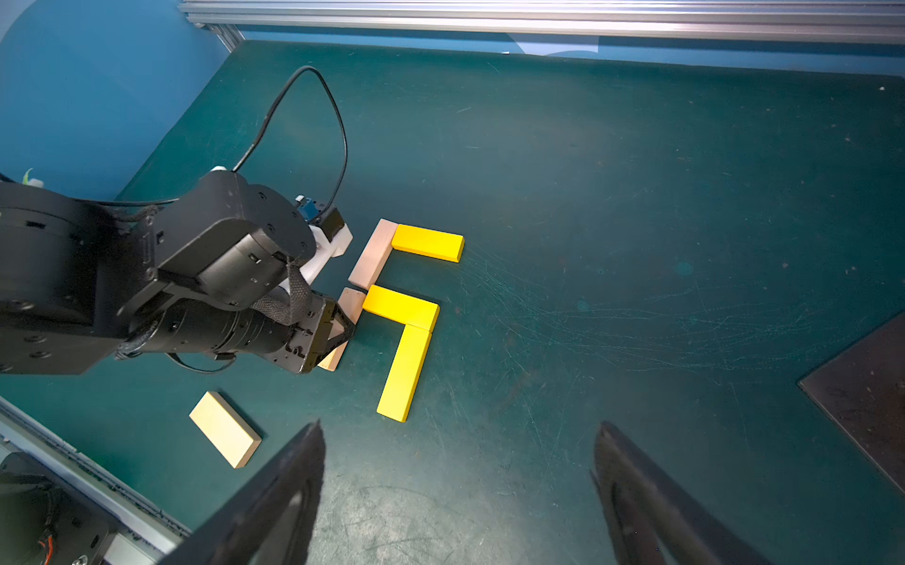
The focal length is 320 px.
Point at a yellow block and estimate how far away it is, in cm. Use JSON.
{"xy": [400, 385], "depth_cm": 34.6}
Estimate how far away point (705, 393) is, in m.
0.305
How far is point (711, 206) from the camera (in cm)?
38.0
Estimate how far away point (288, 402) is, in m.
0.371
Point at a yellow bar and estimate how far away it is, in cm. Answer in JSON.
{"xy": [410, 310], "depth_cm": 37.7}
